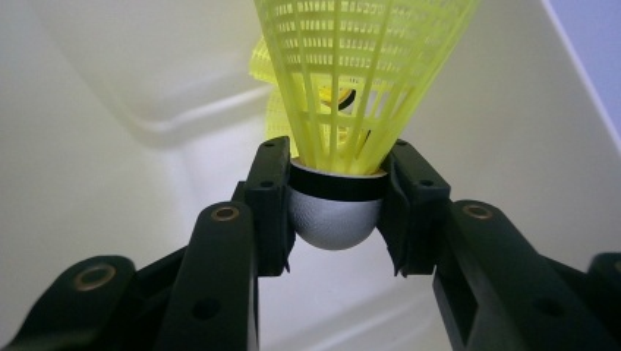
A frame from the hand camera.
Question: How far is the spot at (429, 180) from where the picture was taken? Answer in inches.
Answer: 3.3 inches.

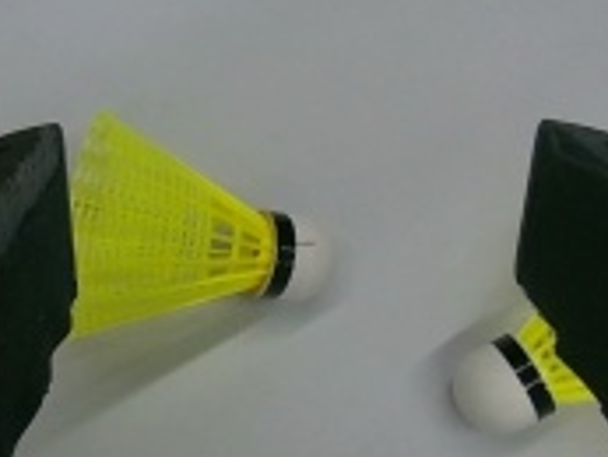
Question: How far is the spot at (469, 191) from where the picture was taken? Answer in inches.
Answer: 10.7 inches.

